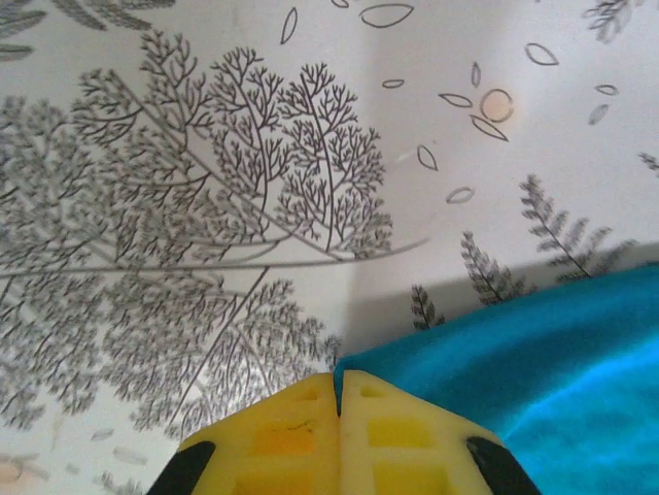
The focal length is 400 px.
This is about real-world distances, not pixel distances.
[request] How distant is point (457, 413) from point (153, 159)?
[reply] Point (457, 413) lies at a distance from point (153, 159) of about 9.7 centimeters.
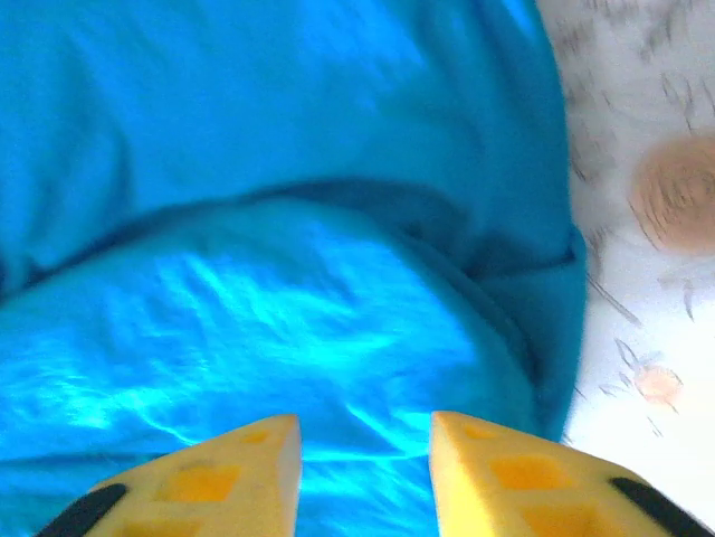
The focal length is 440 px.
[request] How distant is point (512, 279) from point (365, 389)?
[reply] Point (512, 279) lies at a distance from point (365, 389) of about 7.2 centimeters.
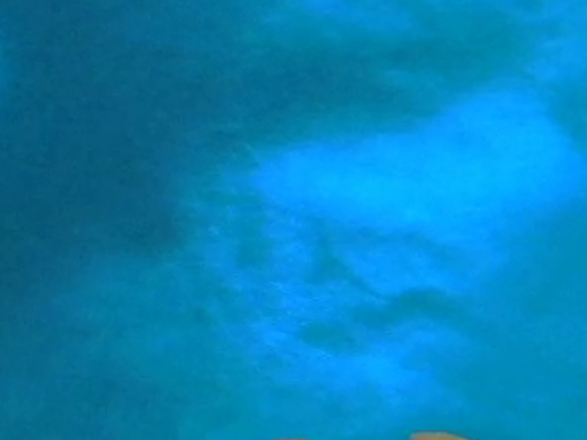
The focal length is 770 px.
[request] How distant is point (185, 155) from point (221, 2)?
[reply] Point (185, 155) lies at a distance from point (221, 2) of about 2.8 centimeters.
